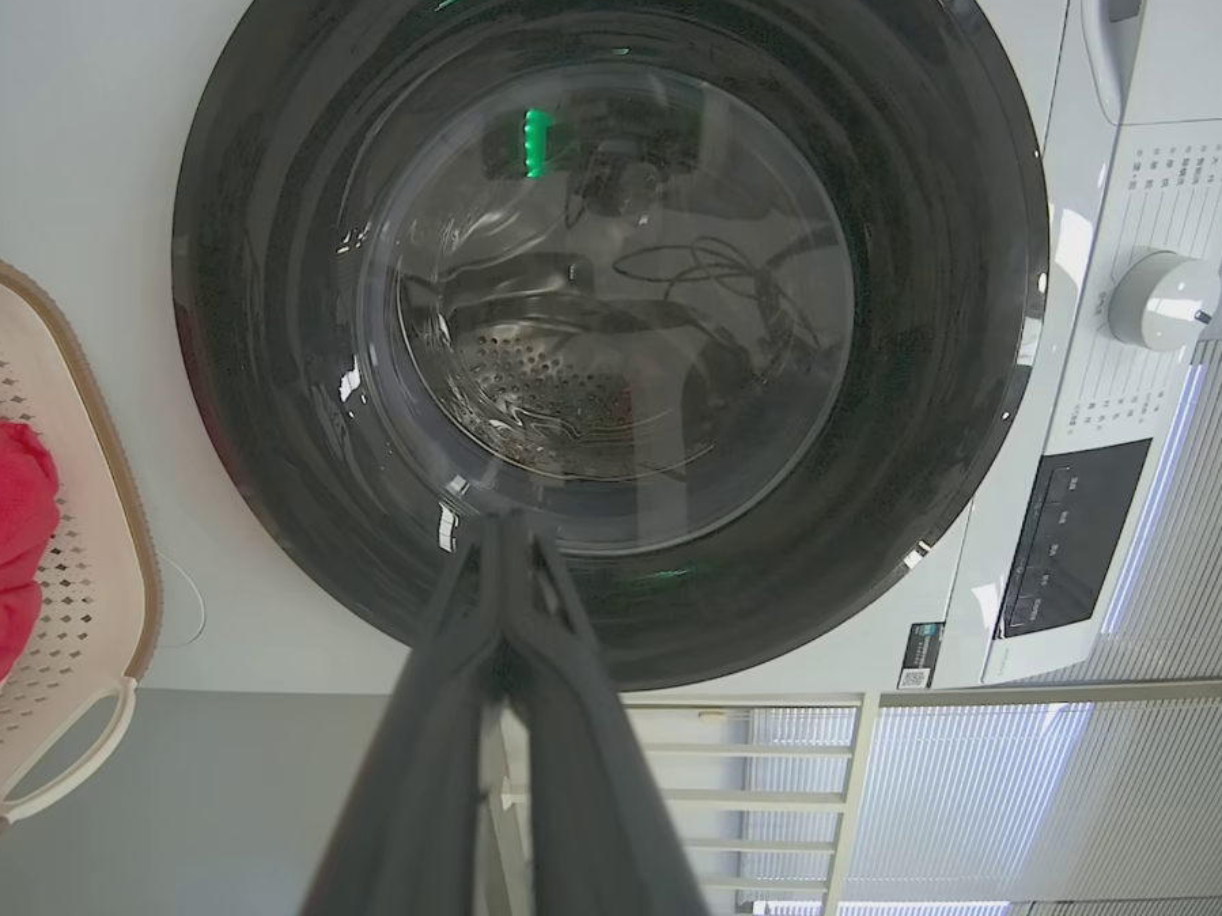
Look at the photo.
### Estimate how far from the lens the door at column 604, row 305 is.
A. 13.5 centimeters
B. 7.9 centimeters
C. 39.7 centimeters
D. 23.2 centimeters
C. 39.7 centimeters

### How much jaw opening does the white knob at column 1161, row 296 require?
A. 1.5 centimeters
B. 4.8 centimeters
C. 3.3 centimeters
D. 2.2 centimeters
B. 4.8 centimeters

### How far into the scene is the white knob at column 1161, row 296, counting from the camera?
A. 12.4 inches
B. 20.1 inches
A. 12.4 inches

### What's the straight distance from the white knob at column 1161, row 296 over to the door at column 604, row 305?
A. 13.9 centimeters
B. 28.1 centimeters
B. 28.1 centimeters

